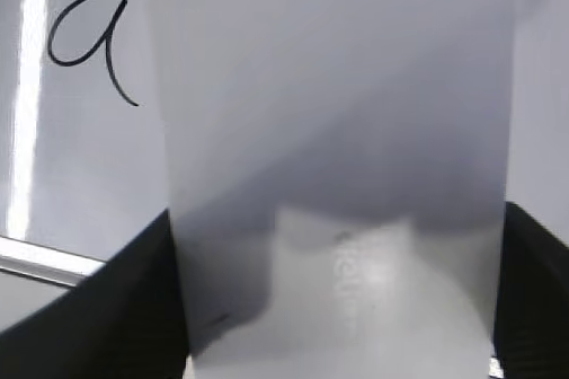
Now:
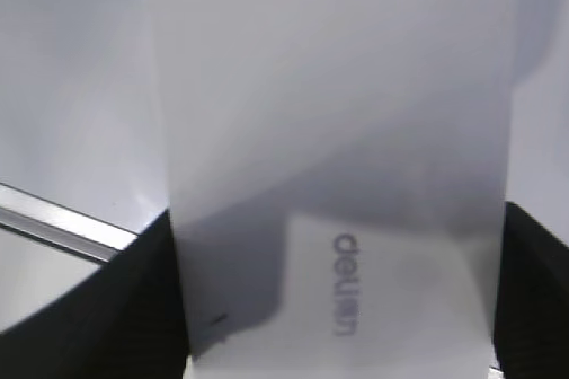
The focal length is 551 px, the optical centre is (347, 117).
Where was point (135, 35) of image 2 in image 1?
[96, 99]
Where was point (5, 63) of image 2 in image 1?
[2, 140]
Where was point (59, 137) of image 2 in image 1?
[54, 194]
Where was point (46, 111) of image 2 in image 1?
[40, 174]
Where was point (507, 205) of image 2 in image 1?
on the gripper
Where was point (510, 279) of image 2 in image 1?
on the gripper
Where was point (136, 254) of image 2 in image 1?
on the gripper
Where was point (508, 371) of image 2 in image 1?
on the gripper
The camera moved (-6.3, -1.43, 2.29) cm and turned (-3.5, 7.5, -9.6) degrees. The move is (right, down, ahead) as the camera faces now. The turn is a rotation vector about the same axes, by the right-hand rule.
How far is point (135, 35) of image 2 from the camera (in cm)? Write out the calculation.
Same point in image 1: (96, 99)
Lens distortion: small
With the camera's turn undone = (96, 99) rotated by (3.5, -7.5, 9.6) degrees = (11, 11)
Parallax in x = 11 - 135 = -124 px
Pixels from centre = 11 - 347 = -336 px
Depth = (focal length * move right - pixels from centre * move ahead) / parallax = (551 * (-6.3) - (-336) * 2.29) / (-124) = (-3471.3 - (-769.44)) / (-124) = -2701.86 / (-124) = 21.8 cm
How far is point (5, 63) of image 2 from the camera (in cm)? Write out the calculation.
Same point in image 1: (2, 140)
Lens distortion: small
With the camera's turn undone = (2, 140) rotated by (3.5, -7.5, 9.6) degrees = (-105, 37)
Parallax in x = -105 - 5 = -110 px
Pixels from centre = -105 - 347 = -452 px
Depth = (focal length * move right - pixels from centre * move ahead) / parallax = (551 * (-6.3) - (-452) * 2.29) / (-110) = (-3471.3 - (-1035.08)) / (-110) = -2436.22 / (-110) = 22.1 cm
